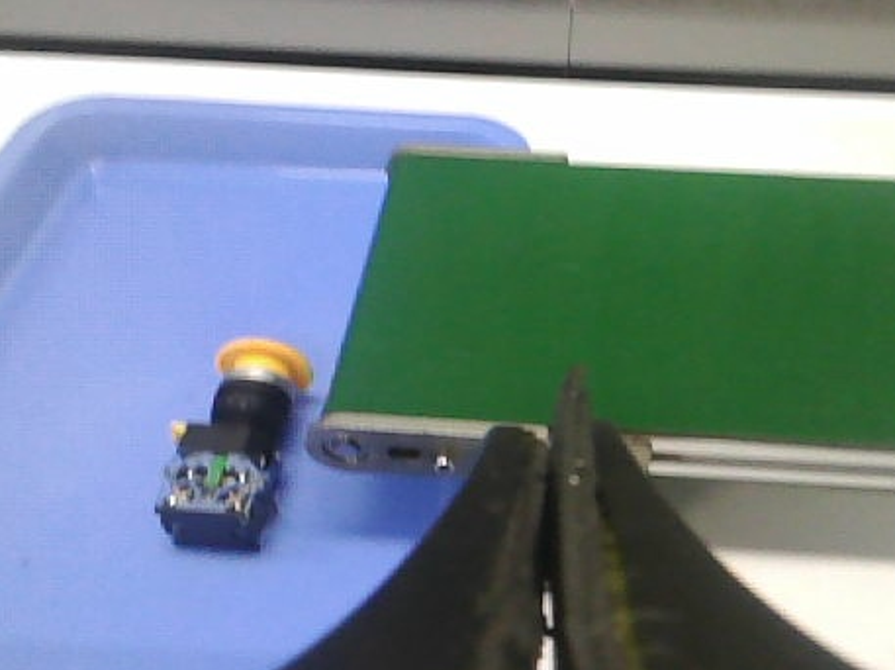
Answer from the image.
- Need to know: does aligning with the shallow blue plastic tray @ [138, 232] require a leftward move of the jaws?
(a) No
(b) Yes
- b
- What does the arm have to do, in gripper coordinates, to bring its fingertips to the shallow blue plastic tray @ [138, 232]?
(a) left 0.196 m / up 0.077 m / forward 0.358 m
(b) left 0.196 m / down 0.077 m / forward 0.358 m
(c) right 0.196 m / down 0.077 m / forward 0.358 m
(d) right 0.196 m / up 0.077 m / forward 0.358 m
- b
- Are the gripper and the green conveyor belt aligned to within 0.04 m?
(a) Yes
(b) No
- b
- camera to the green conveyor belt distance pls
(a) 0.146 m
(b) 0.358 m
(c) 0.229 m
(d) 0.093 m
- b
